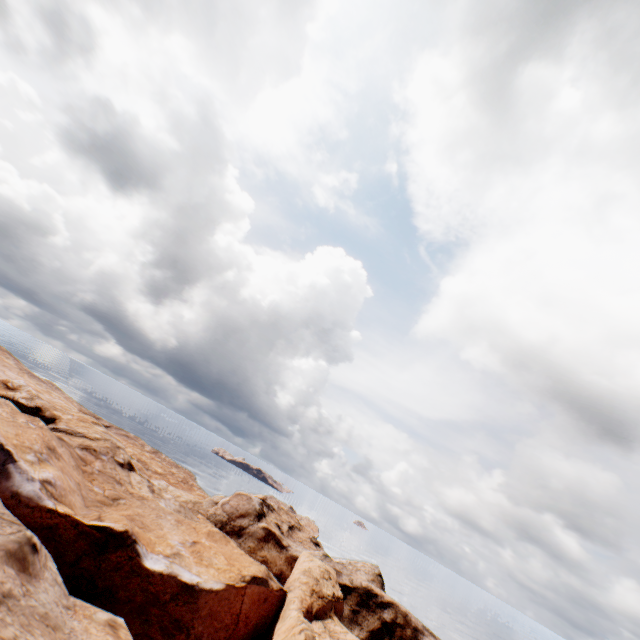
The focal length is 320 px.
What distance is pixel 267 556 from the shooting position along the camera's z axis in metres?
38.2

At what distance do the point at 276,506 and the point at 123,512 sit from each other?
40884 mm

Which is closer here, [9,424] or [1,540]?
[1,540]

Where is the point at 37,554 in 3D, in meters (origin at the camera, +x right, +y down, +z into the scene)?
(-11.74, 9.74, 13.30)

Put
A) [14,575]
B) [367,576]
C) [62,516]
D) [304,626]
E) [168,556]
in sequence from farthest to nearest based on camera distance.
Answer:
[367,576] → [304,626] → [168,556] → [62,516] → [14,575]

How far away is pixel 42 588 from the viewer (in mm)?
12719

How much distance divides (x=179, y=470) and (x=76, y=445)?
104 ft

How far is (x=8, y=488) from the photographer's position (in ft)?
56.3

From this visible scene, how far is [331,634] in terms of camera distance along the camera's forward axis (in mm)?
25953

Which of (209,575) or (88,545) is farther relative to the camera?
(209,575)

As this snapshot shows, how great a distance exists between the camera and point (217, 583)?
2150cm

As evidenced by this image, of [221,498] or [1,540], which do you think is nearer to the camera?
[1,540]

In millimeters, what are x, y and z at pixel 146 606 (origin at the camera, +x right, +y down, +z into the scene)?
(-10369, 17123, 19125)

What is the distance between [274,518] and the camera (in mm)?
47938

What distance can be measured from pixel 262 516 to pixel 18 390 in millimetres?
31399

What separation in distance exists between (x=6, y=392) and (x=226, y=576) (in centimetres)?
2645

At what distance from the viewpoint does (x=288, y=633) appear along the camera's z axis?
23.1 m

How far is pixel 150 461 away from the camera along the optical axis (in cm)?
5038

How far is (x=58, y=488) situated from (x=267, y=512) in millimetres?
35137

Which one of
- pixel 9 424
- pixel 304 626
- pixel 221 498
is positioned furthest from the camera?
pixel 221 498

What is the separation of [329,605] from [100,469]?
938 inches

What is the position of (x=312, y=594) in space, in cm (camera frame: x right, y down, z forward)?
(-65, 2392, 2789)

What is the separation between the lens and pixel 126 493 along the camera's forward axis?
2820 centimetres
